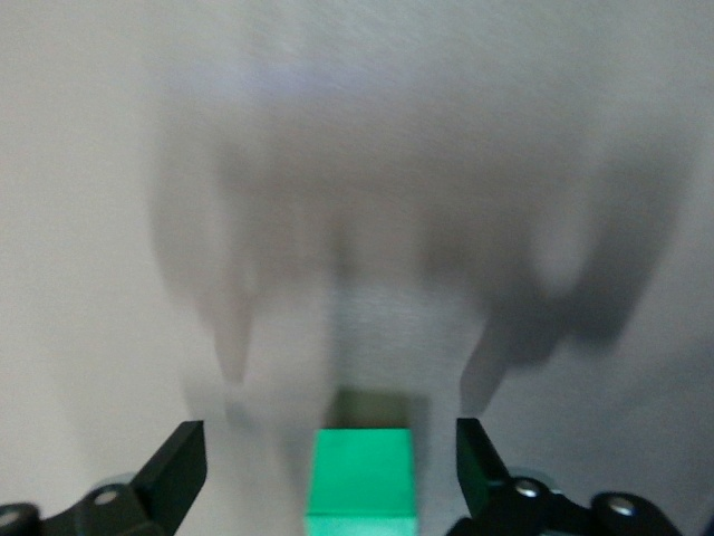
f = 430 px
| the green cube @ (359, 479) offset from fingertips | Right by 1.1 cm, down by 0.4 cm, back by 2.8 cm |
